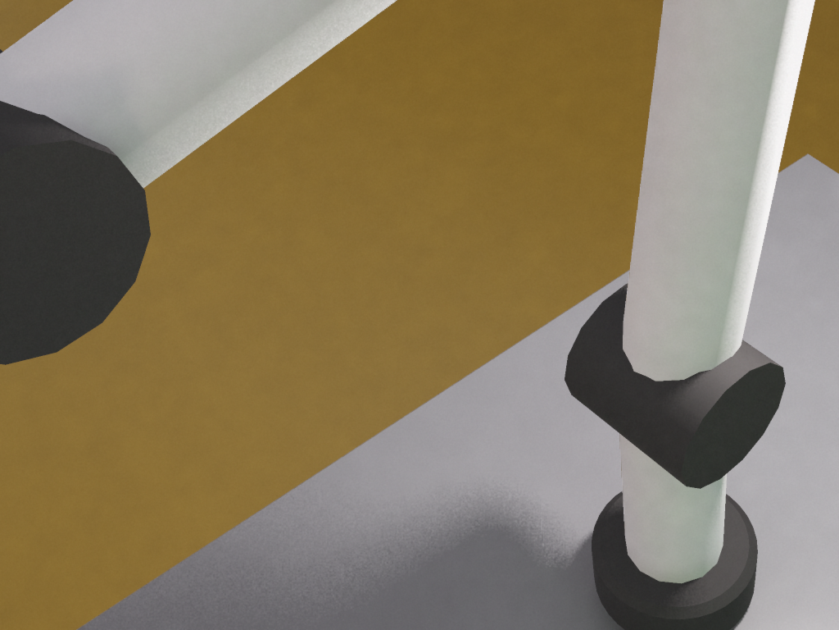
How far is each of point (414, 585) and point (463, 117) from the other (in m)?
1.511

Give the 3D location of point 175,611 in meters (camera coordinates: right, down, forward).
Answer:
(-0.124, 0.151, 0.649)

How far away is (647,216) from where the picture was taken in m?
0.437

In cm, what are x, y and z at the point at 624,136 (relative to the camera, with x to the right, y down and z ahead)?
(32.1, -27.8, 198.8)

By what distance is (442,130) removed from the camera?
206.2 centimetres

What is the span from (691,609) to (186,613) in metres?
0.253

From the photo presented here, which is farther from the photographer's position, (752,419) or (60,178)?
(752,419)

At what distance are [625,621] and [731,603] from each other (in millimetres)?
50

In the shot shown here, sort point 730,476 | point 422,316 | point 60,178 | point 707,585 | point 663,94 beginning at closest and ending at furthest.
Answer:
point 60,178 < point 663,94 < point 707,585 < point 730,476 < point 422,316

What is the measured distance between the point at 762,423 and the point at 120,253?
291mm

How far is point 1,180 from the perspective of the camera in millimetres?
272

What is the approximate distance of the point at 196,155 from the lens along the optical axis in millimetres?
2116

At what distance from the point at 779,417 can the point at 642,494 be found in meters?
0.168

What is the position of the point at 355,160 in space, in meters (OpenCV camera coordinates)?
(-0.104, -0.249, 2.047)

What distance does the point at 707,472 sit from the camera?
49.2 cm

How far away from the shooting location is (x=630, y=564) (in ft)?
1.929

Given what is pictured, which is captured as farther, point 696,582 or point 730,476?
point 730,476

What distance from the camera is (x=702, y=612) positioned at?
1.871 feet

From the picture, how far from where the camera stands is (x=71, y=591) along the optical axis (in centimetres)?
159.4

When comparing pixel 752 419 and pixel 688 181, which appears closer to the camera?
pixel 688 181

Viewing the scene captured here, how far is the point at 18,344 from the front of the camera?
299 millimetres

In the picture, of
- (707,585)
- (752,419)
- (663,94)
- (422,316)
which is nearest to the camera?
(663,94)

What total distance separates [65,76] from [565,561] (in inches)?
16.47
